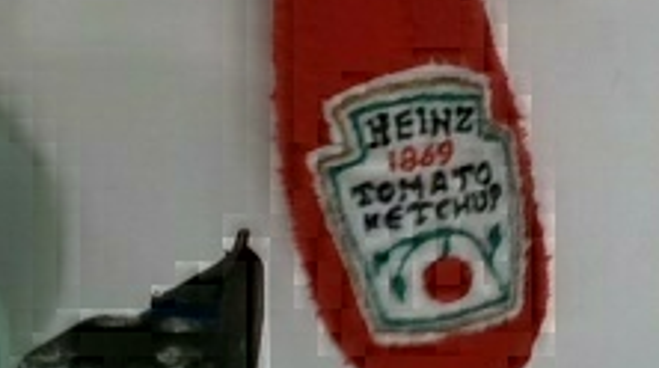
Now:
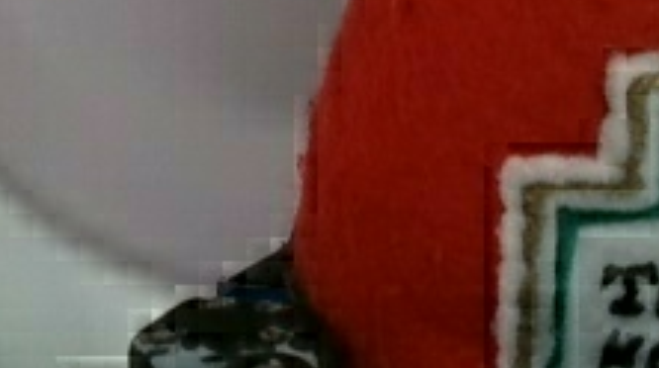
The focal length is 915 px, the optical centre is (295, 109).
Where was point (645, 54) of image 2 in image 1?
moved
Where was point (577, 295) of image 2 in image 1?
moved
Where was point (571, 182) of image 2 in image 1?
moved
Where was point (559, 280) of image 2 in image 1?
moved
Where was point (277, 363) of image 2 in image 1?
on the gripper
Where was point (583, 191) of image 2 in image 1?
moved
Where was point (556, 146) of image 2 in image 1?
moved
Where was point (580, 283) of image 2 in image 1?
moved
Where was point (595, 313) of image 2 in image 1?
moved
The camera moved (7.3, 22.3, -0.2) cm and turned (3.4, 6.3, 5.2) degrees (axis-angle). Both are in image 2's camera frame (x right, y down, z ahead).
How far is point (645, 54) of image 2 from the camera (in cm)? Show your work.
Same point in image 1: it moved, so can't triangulate
Depth ≈ 10.2 cm
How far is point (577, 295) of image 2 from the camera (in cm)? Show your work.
Same point in image 1: it moved, so can't triangulate
Depth ≈ 10.6 cm
